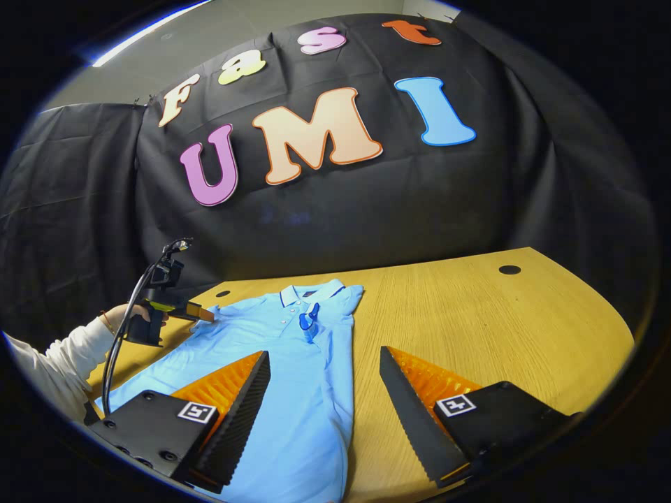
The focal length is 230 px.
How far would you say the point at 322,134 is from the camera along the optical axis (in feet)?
1.895

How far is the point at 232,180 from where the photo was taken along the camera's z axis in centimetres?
66.8

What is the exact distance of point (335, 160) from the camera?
592 mm

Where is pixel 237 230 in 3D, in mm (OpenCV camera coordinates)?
(-343, -84, 730)

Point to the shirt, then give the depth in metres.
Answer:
(288, 377), 0.262 metres

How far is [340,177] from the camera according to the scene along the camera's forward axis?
0.603 meters

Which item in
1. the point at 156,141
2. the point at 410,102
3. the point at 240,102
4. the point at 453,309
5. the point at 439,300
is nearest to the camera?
the point at 453,309

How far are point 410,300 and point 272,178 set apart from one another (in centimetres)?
55.0

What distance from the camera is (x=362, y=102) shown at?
51.9cm

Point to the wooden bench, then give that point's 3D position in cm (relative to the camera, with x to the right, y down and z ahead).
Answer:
(491, 328), at (23.9, 12.9, 25.8)

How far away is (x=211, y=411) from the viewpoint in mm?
55

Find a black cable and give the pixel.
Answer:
(115,351)

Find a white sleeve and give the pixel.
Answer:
[59, 353]

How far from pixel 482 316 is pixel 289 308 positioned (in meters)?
0.394

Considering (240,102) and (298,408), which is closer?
(298,408)

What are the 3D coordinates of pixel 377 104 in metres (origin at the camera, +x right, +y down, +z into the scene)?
(0.128, -0.487, 0.511)

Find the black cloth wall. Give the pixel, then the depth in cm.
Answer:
[365, 209], 61.4 cm

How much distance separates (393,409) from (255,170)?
2.466 feet

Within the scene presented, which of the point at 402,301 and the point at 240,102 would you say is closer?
the point at 402,301

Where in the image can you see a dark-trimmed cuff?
(307, 323)

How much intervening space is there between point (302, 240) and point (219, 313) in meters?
0.350

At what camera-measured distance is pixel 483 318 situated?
0.948 feet

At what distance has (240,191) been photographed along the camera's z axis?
0.680 meters
